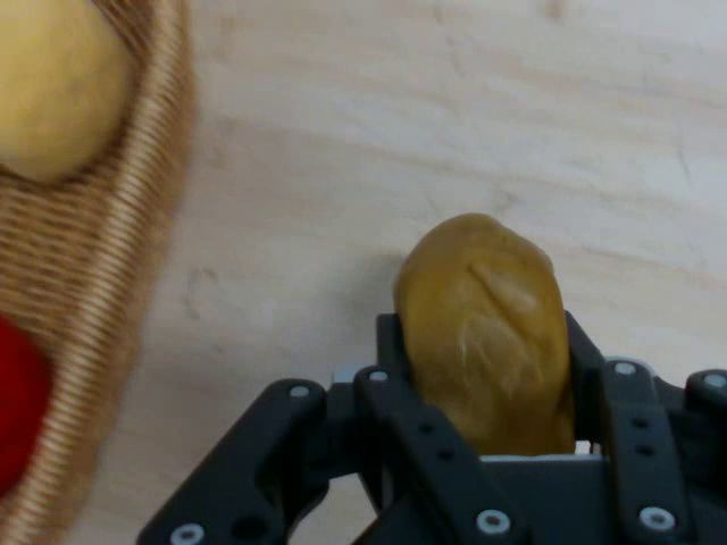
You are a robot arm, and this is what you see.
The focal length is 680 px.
**Question:** Find the distance between the yellow fruit at x=51, y=85 and the camera. Answer in centimetres.
**Answer:** ~23.8 centimetres

**Question:** Tell me the distance between the camera and the red fruit at x=17, y=396. Answer in centimetres.
**Answer:** ~24.3 centimetres

**Question:** The potato at x=487, y=330 is how far from the camera in centimetres?
**Answer:** ~16.2 centimetres

**Question:** camera to pixel x=94, y=63 distance pls
Answer in centimetres.
**Answer:** ~25.0 centimetres

**Question:** Say the depth of pixel x=14, y=189. Answer in centimetres.
**Answer:** ~29.2 centimetres

